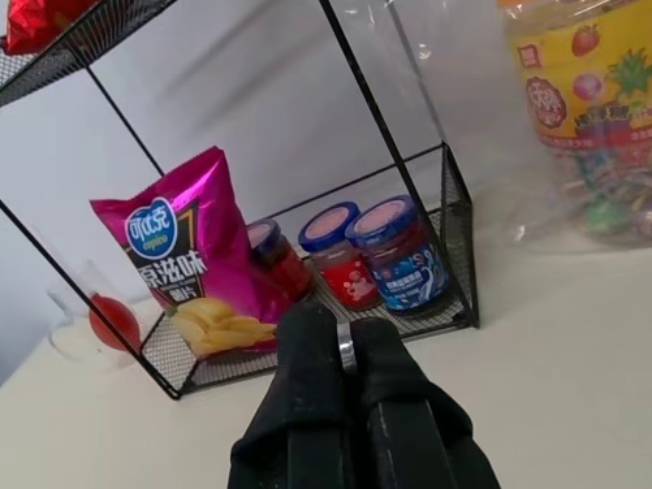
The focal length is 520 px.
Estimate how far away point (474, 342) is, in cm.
36.0
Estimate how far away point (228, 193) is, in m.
0.41
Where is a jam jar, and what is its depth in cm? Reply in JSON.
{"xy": [389, 234], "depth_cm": 37.1}
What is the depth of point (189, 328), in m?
0.46
